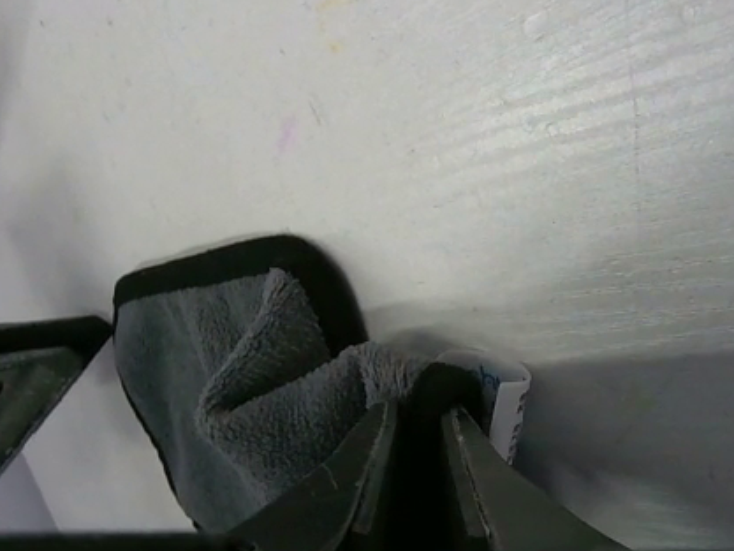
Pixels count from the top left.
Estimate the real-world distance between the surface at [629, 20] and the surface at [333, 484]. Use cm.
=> Best guess: 8.1 cm.
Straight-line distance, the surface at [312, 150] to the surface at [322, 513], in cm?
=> 11.1 cm or so.
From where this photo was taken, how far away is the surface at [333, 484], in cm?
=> Depth: 9.5 cm.
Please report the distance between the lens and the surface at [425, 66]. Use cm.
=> Depth: 13.9 cm.
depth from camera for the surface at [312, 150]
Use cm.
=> 17.7 cm from the camera.
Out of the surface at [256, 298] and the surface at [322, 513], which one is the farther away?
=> The surface at [256, 298].
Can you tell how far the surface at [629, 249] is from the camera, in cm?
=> It's roughly 11.5 cm from the lens.
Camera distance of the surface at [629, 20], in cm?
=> Looks like 10.4 cm.
